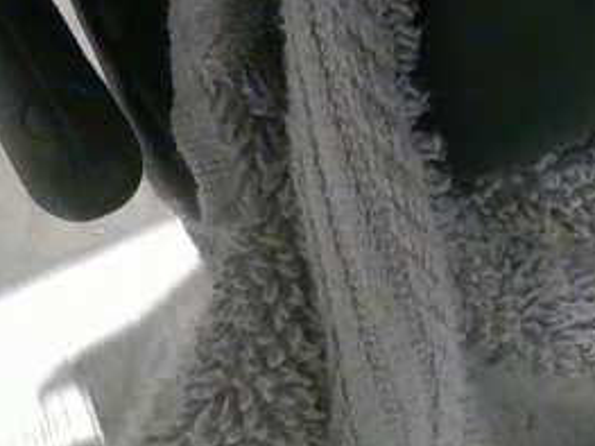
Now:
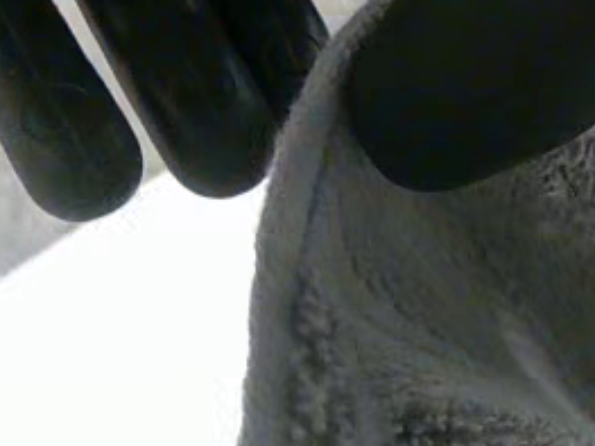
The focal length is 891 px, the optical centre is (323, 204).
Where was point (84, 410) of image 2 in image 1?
[31, 408]
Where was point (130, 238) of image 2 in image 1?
[139, 261]
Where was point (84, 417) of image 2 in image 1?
[29, 414]
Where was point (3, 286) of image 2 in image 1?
[6, 299]
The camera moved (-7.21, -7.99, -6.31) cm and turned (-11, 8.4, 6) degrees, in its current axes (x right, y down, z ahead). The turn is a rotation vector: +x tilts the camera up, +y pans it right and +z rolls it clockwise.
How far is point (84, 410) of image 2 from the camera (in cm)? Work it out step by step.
Same point in image 1: (31, 408)
Lens distortion: small
Without the rotation = (31, 408) rotated by (11, -8.4, -6) degrees = (-96, 277)
Disparity in x = -96 − 84 = -180 px
Pixels from centre = -96 − 323 = -419 px
Depth = (focal length × move right − pixels from centre × move ahead) ÷ disparity = (891 × (-7.21) − (-419) × (-6.31)) ÷ (-180) = (-6424.11 − 2643.89) ÷ (-180) = -9068 ÷ (-180) = 50.4 cm
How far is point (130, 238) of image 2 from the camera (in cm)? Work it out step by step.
Same point in image 1: (139, 261)
Lens distortion: small
Without the rotation = (139, 261) rotated by (11, -8.4, -6) degrees = (-5, 115)
Disparity in x = -5 − 130 = -135 px
Pixels from centre = -5 − 323 = -328 px
Depth = (focal length × move right − pixels from centre × move ahead) ÷ disparity = (891 × (-7.21) − (-328) × (-6.31)) ÷ (-135) = (-6424.11 − 2069.68) ÷ (-135) = -8493.79 ÷ (-135) = 62.9 cm
